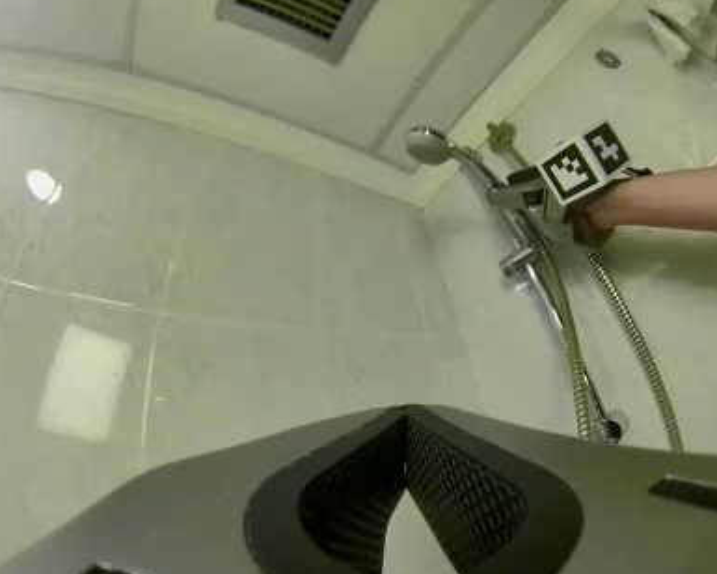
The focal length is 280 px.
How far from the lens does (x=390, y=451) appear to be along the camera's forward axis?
9.7 centimetres

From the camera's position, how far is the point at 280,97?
0.54 meters

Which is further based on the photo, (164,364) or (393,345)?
(393,345)

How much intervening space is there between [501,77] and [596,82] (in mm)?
225

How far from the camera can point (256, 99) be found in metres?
0.53

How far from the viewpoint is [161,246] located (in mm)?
387

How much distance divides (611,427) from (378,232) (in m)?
0.58

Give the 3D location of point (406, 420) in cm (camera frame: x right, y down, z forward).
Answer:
(1.8, 5.2, 10.3)

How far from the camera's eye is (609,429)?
0.898ft

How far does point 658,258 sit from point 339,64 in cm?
67.5

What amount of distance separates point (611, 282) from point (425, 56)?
1.867 ft

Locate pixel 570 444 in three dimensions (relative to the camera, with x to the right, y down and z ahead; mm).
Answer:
(63, 51, 66)

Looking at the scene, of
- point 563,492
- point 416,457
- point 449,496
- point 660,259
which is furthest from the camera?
point 660,259

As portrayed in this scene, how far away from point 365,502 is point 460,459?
0.121 ft

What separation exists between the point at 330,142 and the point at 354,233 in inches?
9.92

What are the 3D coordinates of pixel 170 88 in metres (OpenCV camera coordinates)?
(-0.417, -0.406, 0.470)

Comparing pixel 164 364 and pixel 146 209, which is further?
pixel 146 209

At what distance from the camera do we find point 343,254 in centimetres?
55.9

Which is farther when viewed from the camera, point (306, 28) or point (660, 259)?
point (306, 28)

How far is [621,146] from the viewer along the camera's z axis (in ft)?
0.68

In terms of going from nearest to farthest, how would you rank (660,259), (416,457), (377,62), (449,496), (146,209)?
1. (449,496)
2. (416,457)
3. (660,259)
4. (146,209)
5. (377,62)

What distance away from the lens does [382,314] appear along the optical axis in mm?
531

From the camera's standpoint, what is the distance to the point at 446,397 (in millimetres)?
496
